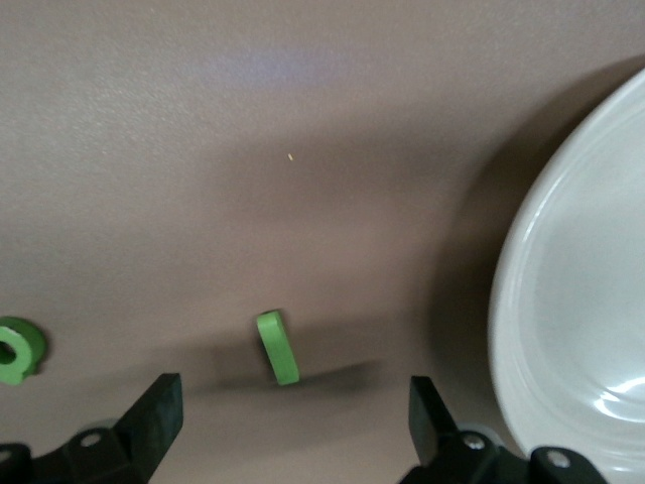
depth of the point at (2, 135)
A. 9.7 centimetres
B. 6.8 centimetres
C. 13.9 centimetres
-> C.
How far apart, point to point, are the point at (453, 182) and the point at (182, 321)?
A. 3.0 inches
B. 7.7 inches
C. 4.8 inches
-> C.
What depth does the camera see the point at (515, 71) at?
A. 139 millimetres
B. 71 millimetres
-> A.
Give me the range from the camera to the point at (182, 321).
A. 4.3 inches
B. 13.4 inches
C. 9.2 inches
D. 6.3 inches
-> D.
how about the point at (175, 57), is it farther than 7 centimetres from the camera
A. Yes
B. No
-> A.
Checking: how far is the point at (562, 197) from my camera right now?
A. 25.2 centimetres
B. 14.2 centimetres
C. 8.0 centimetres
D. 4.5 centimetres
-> B.
